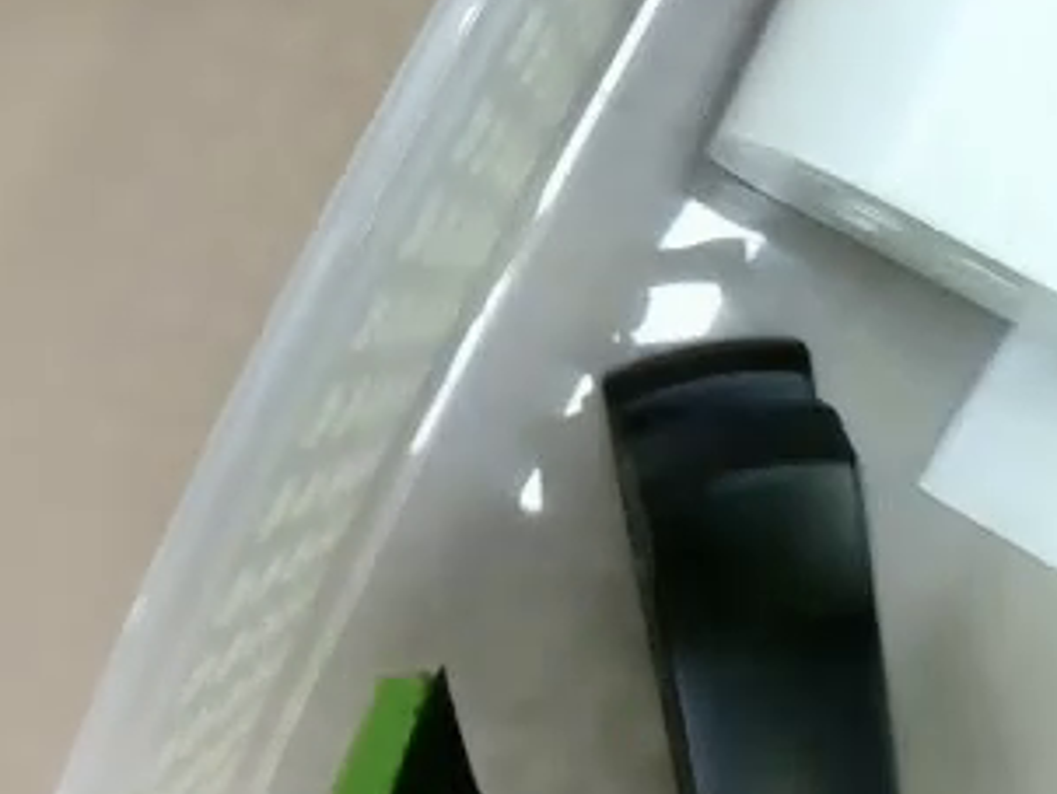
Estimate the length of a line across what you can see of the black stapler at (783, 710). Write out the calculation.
Physical span ≈ 3.1 cm
Edges: (666, 733), (886, 691)
Apparent span = √((886 - 666)² + (733 - 691)²) = 224 px
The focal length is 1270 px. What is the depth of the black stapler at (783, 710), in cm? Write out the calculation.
Depth = focal length × physical span / apparent span = 1270 × 3.1 / 224 = 17.6 cm
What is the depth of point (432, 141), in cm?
12.8
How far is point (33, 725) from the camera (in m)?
0.197
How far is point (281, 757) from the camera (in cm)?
20.0
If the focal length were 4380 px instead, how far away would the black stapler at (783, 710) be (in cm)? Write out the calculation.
Depth = focal length × physical span / apparent span = 4380 × 3.1 / 224 = 60.6 cm
